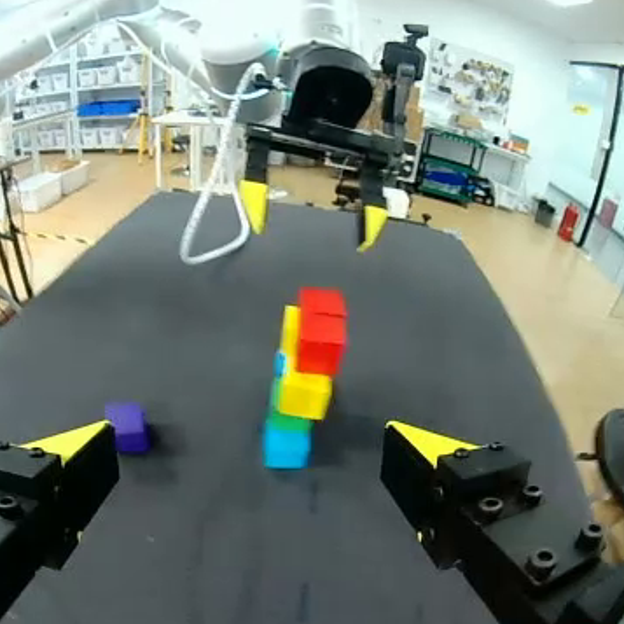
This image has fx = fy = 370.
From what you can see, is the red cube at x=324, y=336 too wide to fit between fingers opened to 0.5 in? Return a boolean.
true
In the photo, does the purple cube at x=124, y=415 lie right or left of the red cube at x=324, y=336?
left
